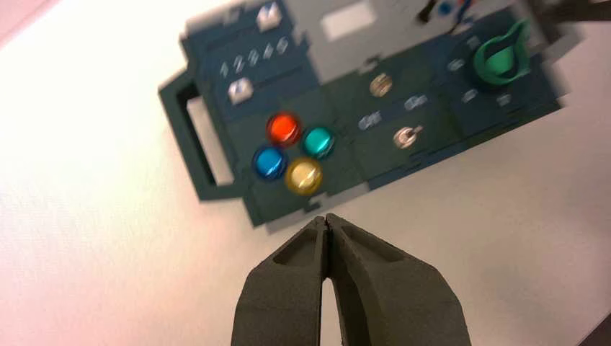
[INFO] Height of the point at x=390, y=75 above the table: 7.7 cm
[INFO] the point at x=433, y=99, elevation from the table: 7.8 cm
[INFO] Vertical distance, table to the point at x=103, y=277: 0.0 cm
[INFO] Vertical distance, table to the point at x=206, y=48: 7.0 cm
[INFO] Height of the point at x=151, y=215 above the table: 0.0 cm
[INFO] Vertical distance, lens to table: 35.9 cm
